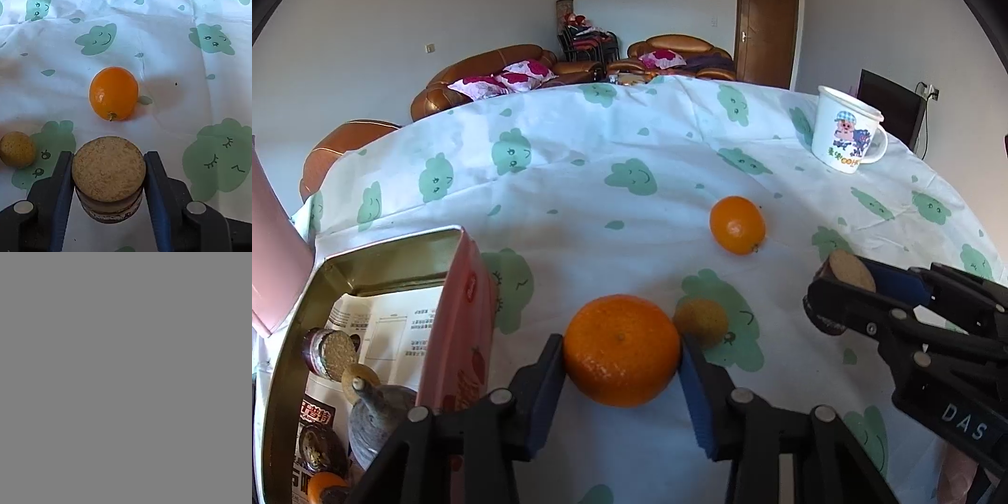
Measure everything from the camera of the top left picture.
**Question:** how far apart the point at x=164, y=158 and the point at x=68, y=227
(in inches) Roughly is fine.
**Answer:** Around 3 in, point to point.

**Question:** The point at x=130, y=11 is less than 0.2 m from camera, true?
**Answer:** nope

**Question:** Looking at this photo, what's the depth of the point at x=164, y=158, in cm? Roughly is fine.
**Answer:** Somewhere near 16 cm.

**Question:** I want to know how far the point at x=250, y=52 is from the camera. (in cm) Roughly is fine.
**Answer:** I'd estimate 23 cm.

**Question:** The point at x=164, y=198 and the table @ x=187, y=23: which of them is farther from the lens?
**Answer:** The table @ x=187, y=23, by depth.

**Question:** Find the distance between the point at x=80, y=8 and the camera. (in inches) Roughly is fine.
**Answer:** Close to 13 in.

